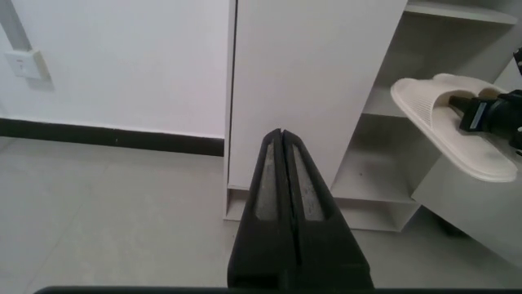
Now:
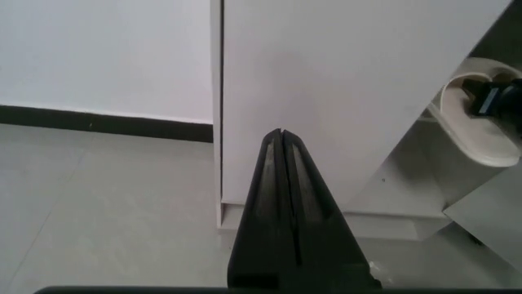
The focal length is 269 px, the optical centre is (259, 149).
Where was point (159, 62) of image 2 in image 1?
[179, 86]
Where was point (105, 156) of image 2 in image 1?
[128, 165]
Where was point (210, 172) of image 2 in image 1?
[216, 177]
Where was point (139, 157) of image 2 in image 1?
[156, 166]
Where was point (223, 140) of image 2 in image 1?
[233, 127]
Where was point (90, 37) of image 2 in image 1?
[128, 68]
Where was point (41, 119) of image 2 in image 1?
[76, 136]
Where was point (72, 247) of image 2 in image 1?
[100, 234]
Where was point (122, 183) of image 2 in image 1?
[142, 185]
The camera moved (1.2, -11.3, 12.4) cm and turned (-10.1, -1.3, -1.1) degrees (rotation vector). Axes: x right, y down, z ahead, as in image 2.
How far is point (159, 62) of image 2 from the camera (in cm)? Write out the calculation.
Same point in image 1: (179, 86)
Lens distortion: small
Without the rotation = (179, 86) rotated by (10.1, 1.3, 1.1) degrees = (183, 32)
Disparity in y = 32 − 62 = -30 px
Pixels from centre = 32 − 149 = -117 px
Depth = (focal length × move down − pixels from centre × move ahead) ÷ disparity = (269 × (-11.3) − (-117) × 12.4) ÷ (-30) = (-3039.7 − (-1450.8)) ÷ (-30) = -1588.9 ÷ (-30) = 53.0 cm
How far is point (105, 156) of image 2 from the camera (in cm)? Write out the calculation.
Same point in image 1: (128, 165)
Lens distortion: small
Without the rotation = (128, 165) rotated by (10.1, 1.3, 1.1) degrees = (135, 115)
Disparity in y = 115 − 156 = -41 px
Pixels from centre = 115 − 149 = -34 px
Depth = (focal length × move down − pixels from centre × move ahead) ÷ disparity = (269 × (-11.3) − (-34) × 12.4) ÷ (-41) = (-3039.7 − (-421.6)) ÷ (-41) = -2618.1 ÷ (-41) = 63.9 cm
